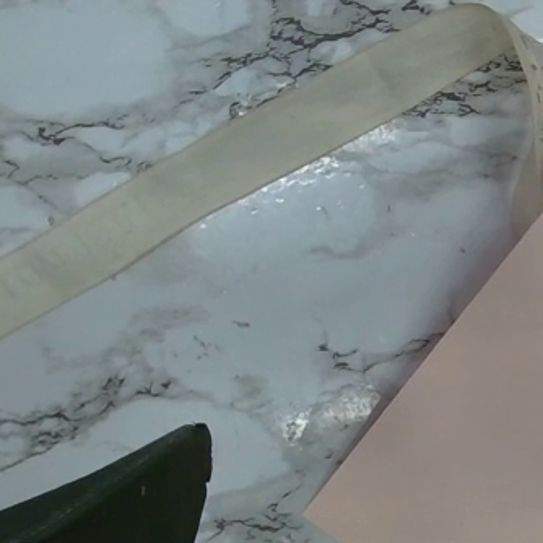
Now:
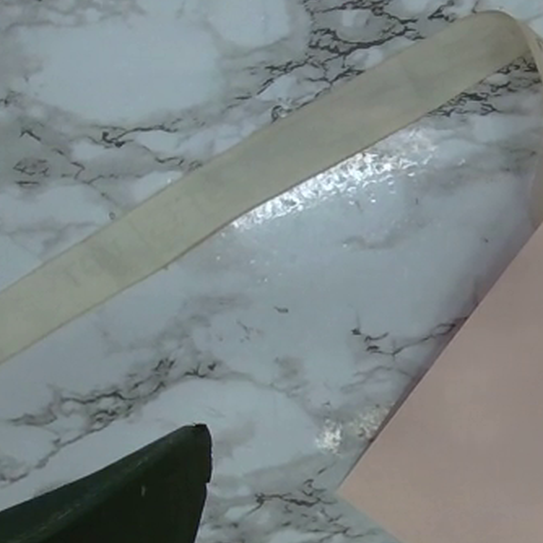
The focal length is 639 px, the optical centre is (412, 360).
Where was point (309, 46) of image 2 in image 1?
[271, 37]
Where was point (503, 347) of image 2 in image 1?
[480, 363]
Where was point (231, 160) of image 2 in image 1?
[185, 161]
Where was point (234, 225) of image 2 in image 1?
[190, 232]
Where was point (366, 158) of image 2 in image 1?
[334, 161]
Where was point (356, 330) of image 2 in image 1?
[324, 346]
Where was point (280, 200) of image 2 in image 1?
[240, 205]
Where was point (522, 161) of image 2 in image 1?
[502, 167]
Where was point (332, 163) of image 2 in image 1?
[298, 166]
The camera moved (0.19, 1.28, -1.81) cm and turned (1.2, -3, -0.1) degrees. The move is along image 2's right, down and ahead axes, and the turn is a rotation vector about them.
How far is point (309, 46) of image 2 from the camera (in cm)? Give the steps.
Match in image 1: (271, 37)
Lens distortion: small
Corrected for the turn = (271, 37) rotated by (-1.2, 3, 0.1) degrees = (308, 57)
Shift in y = 57 - 46 = 11 px
Pixels from centre = 57 - 360 = -303 px
Depth = (focal length * move down - pixels from centre * move ahead) / shift = (639 * 1.28 - (-303) * (-1.81)) / 11 = (817.92 - 548.43) / 11 = 269.49 / 11 = 24.5 cm
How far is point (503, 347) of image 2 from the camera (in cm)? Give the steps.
Match in image 1: (480, 363)
Lens distortion: small
Corrected for the turn = (480, 363) rotated by (-1.2, 3, 0.1) degrees = (514, 377)
Shift in y = 377 - 347 = 30 px
Pixels from centre = 377 - 360 = 17 px
Depth = (focal length * move down - pixels from centre * move ahead) / shift = (639 * 1.28 - 17 * (-1.81)) / 30 = (817.92 - (-30.77)) / 30 = 848.69 / 30 = 28.3 cm
